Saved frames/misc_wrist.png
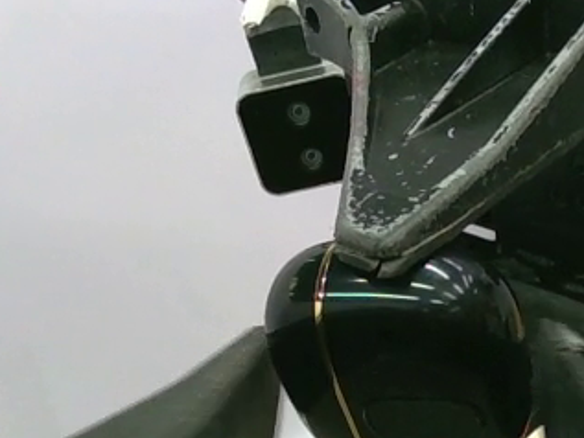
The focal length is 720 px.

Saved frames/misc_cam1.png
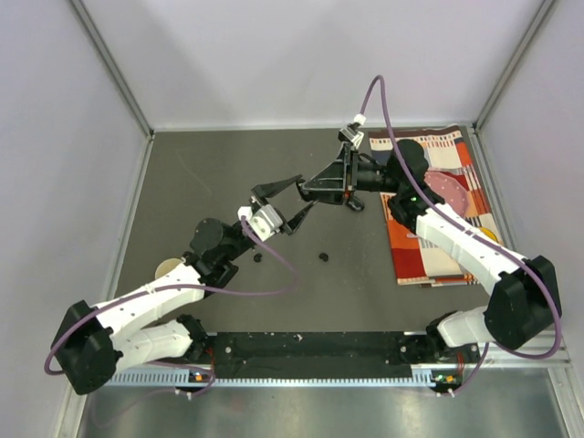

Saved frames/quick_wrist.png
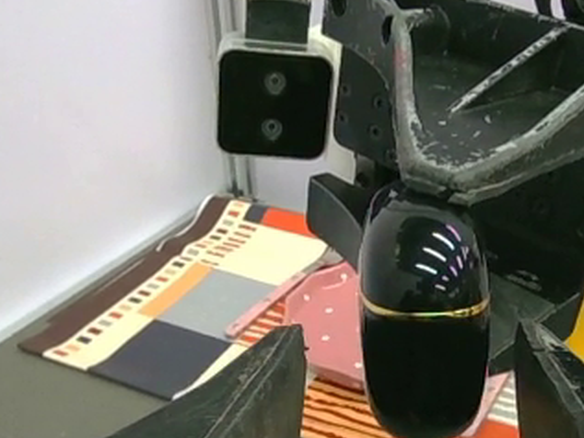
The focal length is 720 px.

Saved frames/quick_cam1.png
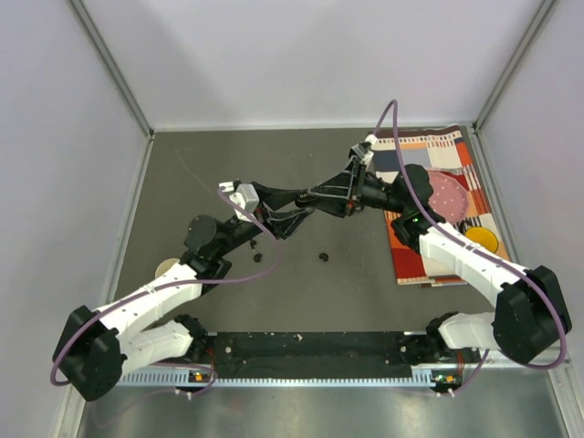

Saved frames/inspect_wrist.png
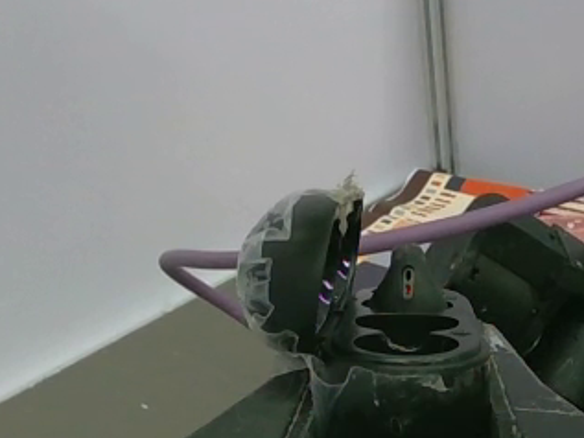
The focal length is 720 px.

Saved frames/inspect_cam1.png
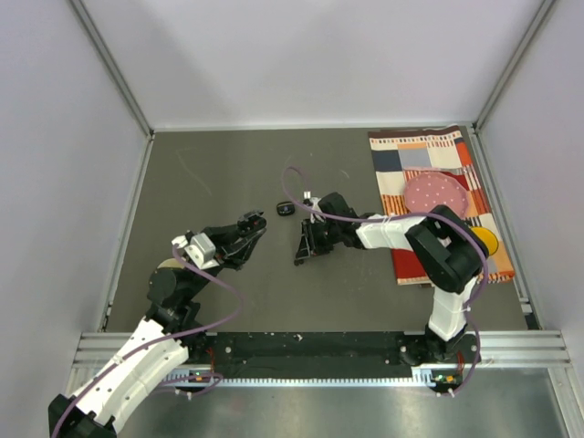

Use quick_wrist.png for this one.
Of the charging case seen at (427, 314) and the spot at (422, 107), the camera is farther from the spot at (422, 107).
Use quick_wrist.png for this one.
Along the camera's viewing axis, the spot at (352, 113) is 24.3 cm out.
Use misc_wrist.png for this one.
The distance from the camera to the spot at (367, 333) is 11.4 cm.
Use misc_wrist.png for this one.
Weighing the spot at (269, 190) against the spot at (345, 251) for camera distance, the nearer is the spot at (345, 251).
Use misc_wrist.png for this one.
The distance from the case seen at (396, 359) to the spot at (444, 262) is 1.8 cm.
